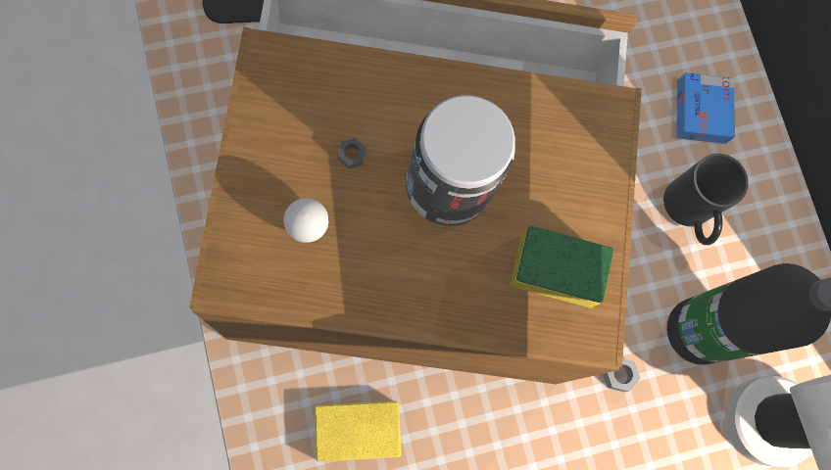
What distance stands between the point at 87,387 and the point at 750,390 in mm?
1380

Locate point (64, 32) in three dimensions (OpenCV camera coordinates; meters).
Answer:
(-0.834, -0.481, 2.023)

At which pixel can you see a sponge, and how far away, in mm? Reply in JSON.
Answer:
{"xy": [562, 266], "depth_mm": 811}

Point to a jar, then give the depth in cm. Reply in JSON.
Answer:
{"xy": [459, 160], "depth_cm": 71.8}

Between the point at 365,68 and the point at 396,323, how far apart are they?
0.876 feet

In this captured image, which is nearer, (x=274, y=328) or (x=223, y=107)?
(x=274, y=328)

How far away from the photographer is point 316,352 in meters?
1.063

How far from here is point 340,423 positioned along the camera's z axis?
3.336 ft

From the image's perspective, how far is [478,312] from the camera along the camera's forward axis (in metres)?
0.833

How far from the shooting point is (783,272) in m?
0.871

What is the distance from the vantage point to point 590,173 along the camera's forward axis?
876mm

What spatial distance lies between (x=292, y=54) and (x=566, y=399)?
0.544m

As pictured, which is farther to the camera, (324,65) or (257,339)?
(257,339)

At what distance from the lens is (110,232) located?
1925mm

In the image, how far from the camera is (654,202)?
114.5 cm

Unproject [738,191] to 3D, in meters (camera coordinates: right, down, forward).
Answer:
(0.406, -0.055, 1.070)

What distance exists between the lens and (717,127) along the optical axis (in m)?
1.146

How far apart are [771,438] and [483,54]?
1.898ft

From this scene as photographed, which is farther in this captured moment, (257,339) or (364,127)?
(257,339)
